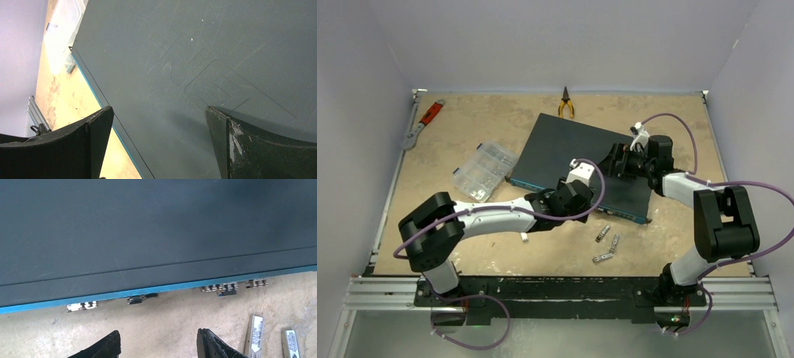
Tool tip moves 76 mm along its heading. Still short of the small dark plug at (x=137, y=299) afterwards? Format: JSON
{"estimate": false}
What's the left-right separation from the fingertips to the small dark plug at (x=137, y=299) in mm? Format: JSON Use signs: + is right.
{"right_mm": -23}
